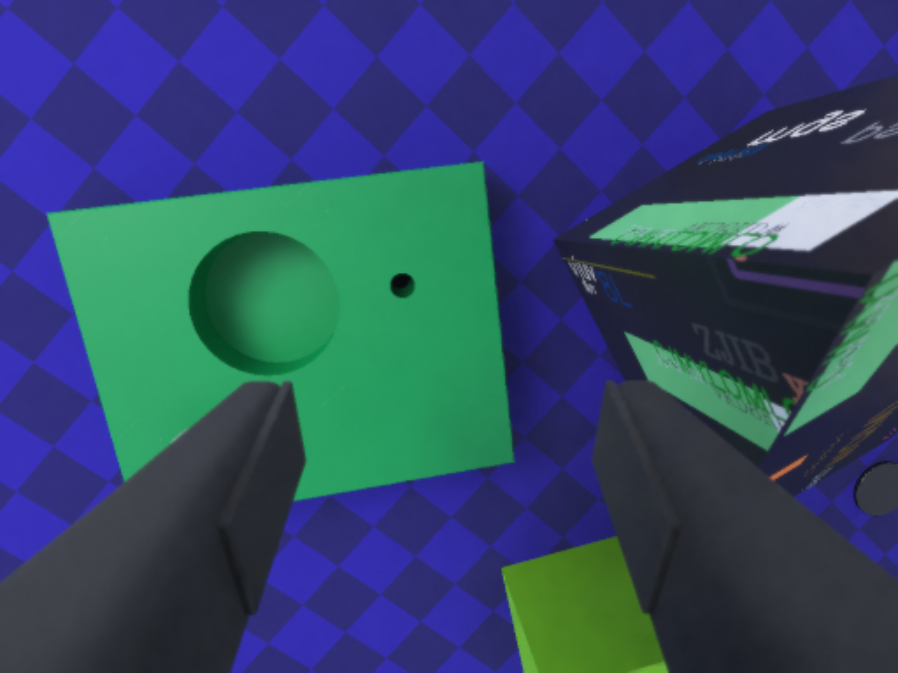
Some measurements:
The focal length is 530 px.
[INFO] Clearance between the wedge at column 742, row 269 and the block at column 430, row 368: 2.5 cm
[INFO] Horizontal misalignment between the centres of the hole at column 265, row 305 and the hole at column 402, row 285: 3.8 cm
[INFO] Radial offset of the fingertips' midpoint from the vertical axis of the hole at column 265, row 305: 4.3 cm
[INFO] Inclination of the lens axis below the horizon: 76°
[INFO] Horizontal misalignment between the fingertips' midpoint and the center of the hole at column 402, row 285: 1.4 cm
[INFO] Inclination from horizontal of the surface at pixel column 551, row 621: 90°
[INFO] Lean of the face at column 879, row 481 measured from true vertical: 90°
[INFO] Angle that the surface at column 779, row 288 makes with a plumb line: 0°
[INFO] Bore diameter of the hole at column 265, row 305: 4.0 cm
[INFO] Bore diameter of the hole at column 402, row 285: 0.7 cm
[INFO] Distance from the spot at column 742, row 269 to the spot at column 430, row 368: 9.0 cm
